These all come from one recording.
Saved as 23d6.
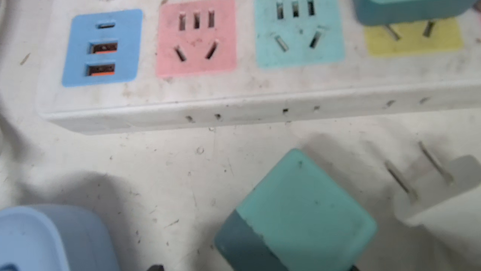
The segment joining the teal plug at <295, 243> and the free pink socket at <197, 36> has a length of 8.3 centimetres.
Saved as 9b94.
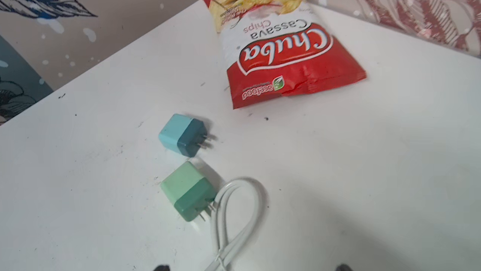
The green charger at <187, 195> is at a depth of 25.5 centimetres.
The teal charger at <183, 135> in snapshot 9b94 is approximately 5.1 centimetres in width.
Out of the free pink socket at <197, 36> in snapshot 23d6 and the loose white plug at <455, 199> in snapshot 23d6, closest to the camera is the loose white plug.
